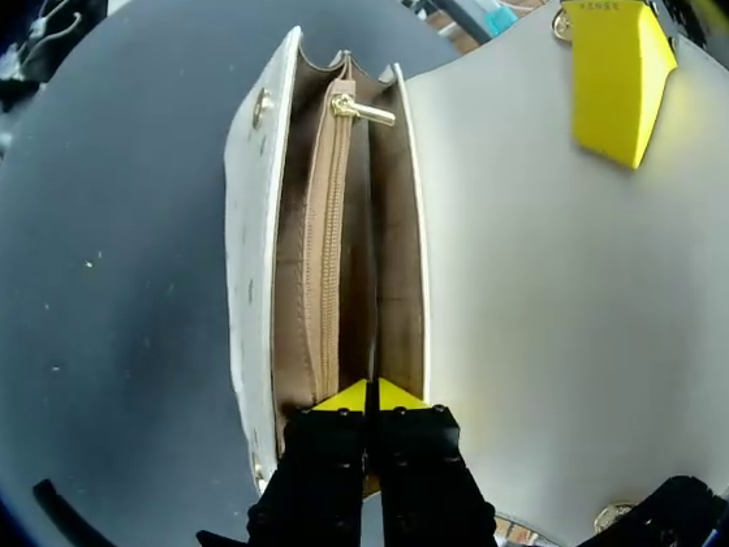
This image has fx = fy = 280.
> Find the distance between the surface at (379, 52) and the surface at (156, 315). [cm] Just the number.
38.7
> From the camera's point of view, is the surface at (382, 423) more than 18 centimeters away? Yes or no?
No.
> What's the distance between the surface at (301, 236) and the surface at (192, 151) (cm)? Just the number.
14.4
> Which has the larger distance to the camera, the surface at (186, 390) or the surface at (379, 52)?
surface at (379, 52)
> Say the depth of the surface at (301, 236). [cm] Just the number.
8.5
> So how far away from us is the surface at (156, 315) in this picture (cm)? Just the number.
13.3
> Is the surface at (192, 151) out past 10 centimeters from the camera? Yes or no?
Yes.
